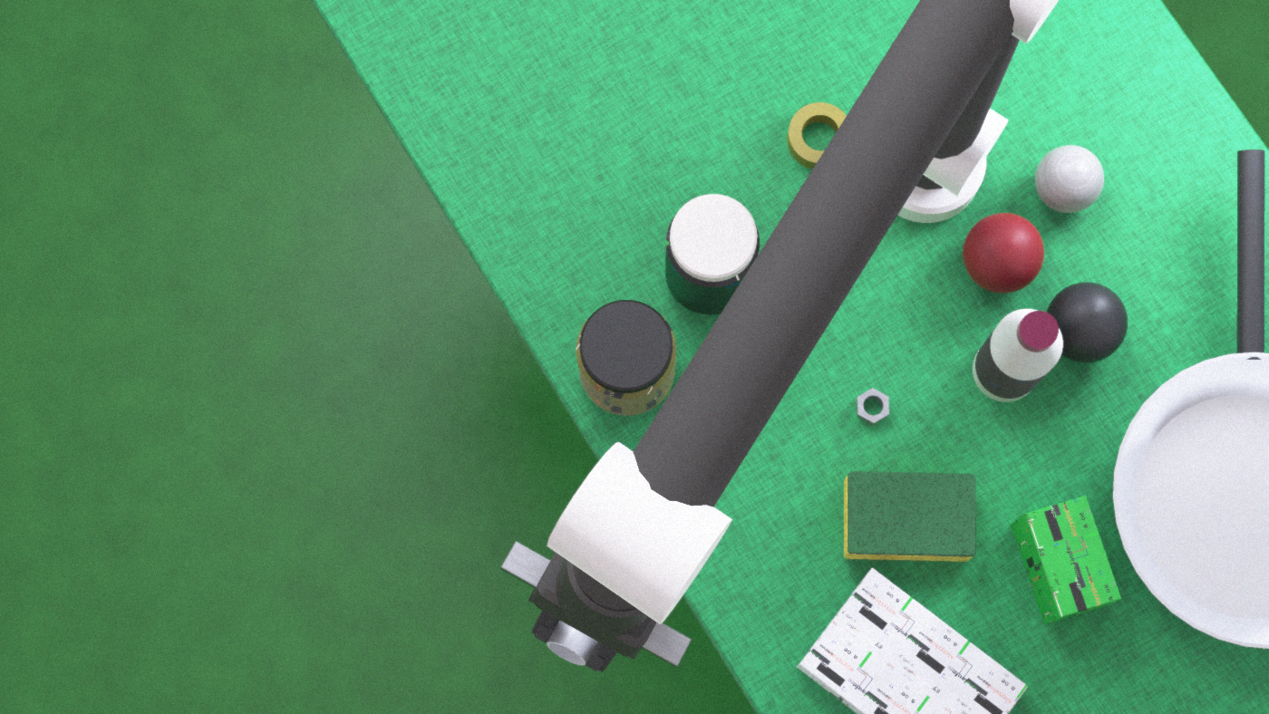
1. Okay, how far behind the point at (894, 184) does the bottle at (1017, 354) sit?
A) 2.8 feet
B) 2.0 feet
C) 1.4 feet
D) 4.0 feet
C
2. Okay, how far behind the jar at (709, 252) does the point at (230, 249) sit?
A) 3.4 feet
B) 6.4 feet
A
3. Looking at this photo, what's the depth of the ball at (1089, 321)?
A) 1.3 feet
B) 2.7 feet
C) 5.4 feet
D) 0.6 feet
C
